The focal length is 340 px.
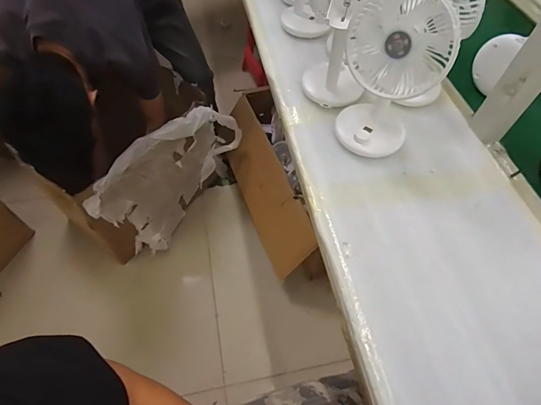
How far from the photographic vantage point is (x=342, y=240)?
1.510 feet

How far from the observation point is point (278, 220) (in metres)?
1.144

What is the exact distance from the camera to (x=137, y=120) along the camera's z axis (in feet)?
3.207

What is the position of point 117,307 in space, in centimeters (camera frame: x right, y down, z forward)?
(-52.4, 36.1, 117.3)

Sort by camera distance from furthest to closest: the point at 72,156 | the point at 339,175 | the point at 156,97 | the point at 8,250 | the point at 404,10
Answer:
the point at 8,250, the point at 156,97, the point at 72,156, the point at 339,175, the point at 404,10

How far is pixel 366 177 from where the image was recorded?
0.518 metres

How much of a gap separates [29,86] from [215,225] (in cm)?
79.4

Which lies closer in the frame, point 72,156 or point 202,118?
point 72,156

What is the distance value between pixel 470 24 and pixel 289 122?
289 millimetres

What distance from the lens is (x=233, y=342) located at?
1.103 meters

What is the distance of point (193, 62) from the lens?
109.0 centimetres

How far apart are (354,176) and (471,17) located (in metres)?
0.264

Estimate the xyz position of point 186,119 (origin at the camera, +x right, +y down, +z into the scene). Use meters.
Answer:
(-0.261, -0.258, 1.056)

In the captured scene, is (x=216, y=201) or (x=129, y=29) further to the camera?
(x=216, y=201)

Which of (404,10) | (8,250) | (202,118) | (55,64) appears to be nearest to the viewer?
(404,10)

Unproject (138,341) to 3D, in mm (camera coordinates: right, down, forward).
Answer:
(-435, 457, 1129)

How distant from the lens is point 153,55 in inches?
35.97

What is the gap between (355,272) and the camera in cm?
44.4

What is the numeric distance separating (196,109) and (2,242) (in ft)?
2.814

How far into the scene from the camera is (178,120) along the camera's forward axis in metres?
1.040

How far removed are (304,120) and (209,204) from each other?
882mm

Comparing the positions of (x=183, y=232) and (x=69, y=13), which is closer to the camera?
(x=69, y=13)

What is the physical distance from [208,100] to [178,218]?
0.446m
